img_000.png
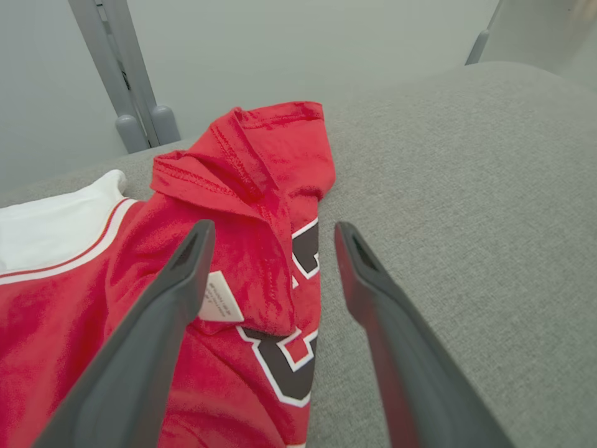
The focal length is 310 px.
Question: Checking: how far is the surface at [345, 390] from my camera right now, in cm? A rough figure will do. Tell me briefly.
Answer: Close to 16 centimeters.

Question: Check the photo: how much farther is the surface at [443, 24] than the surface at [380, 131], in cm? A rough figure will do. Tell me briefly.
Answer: That's about 48 centimeters.

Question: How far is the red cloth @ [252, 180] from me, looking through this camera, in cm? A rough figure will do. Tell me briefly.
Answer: Roughly 18 centimeters.

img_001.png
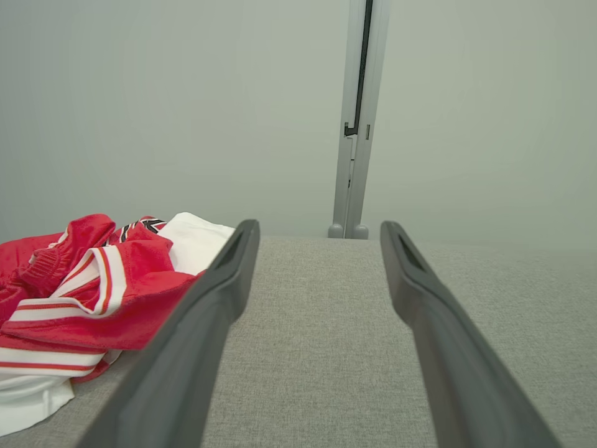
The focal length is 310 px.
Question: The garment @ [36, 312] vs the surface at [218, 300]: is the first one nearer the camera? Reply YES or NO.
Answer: NO

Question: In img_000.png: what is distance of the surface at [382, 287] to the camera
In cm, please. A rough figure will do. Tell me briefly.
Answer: Maybe 8 centimeters.

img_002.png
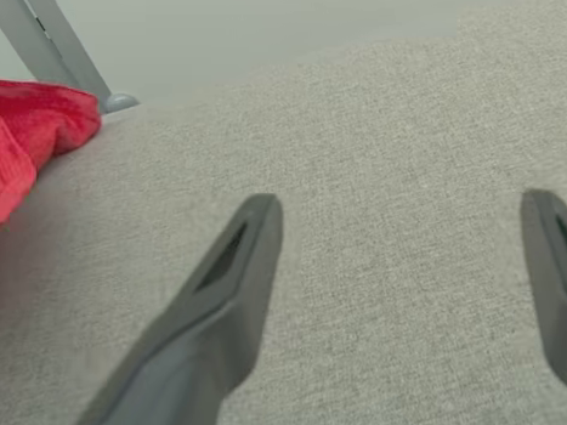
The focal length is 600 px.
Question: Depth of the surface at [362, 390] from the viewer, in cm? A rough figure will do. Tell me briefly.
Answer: Looks like 21 centimeters.

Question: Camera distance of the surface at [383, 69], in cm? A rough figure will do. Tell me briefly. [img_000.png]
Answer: I'd estimate 80 centimeters.

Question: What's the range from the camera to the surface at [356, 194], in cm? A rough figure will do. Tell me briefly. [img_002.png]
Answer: Looks like 29 centimeters.

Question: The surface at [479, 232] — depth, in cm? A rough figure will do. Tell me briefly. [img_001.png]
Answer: Depth: 81 centimeters.

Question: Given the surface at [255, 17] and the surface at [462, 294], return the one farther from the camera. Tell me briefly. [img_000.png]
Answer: It would be the surface at [255, 17].

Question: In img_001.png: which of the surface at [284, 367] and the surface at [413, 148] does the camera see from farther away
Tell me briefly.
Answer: The surface at [413, 148] is farther.

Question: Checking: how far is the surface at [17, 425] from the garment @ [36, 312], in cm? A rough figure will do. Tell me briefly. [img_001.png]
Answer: Close to 8 centimeters.

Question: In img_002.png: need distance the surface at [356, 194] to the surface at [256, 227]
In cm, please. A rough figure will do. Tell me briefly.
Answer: About 19 centimeters.

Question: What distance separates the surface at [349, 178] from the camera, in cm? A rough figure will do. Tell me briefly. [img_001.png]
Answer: Looks like 75 centimeters.

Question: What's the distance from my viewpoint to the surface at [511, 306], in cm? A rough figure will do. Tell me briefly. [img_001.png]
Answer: That's 32 centimeters.

